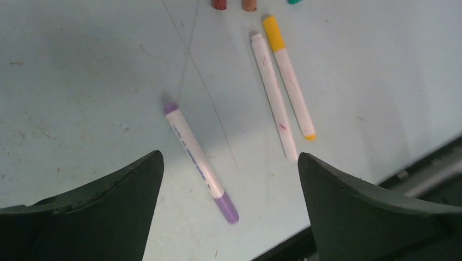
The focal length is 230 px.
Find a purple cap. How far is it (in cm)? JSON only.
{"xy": [226, 209], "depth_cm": 21.5}
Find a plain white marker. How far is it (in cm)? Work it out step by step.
Position in the image: (273, 98)
Endpoints: (255, 33), (294, 160)
Size in pixels = sqrt((294 - 255)**2 + (160 - 33)**2) = 133 px
True size ~ 12.5 cm
Distance from the camera = focal length * true size / size in pixels = 230 * 12.5 / 133 = 21.6 cm
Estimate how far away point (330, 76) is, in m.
0.238
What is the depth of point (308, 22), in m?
0.227
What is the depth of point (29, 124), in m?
0.177
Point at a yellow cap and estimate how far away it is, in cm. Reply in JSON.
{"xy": [274, 34], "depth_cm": 20.9}
